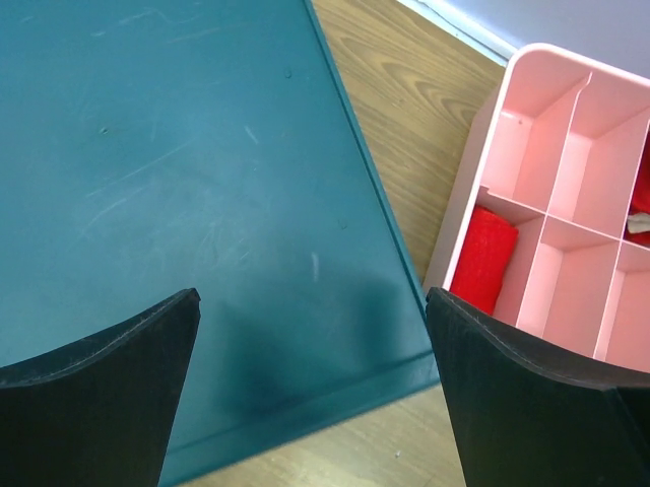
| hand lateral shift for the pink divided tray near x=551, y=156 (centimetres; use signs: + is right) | +18 |
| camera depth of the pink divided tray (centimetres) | 31 |
